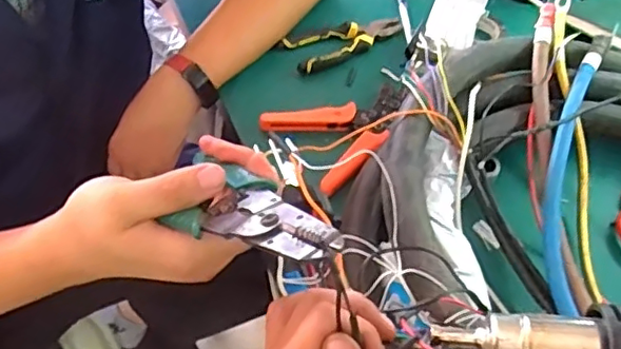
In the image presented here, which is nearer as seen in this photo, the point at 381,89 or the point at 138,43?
the point at 381,89

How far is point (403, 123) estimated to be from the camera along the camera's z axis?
0.635 meters

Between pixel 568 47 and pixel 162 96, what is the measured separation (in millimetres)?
480

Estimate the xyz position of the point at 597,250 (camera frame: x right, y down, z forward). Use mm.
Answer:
(304, 81, 669)

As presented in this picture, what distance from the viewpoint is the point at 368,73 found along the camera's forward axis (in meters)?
0.812

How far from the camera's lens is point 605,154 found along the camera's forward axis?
728 millimetres

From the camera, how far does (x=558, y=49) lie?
2.383ft

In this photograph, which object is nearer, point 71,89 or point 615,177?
point 615,177

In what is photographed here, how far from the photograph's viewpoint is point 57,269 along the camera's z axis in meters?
0.405

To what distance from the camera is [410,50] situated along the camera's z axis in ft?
2.675

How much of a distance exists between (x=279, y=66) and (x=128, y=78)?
0.768 ft

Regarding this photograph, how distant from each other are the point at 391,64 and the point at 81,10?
388mm

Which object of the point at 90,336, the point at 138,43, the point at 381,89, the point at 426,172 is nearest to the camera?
the point at 426,172

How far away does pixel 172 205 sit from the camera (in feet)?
1.180

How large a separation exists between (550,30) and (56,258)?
1.971 feet

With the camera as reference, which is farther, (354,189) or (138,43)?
(138,43)

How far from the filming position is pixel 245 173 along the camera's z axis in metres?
0.389

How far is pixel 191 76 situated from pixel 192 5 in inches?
7.32

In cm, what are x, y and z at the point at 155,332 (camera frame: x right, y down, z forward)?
(-30.4, 31.0, 124.3)

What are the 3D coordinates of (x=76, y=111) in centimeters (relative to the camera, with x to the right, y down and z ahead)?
(-30.3, -8.2, 82.1)

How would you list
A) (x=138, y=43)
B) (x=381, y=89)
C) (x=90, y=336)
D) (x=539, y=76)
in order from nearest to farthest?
(x=539, y=76), (x=381, y=89), (x=138, y=43), (x=90, y=336)

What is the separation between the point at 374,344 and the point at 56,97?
612 millimetres

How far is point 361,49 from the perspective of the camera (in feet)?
2.754
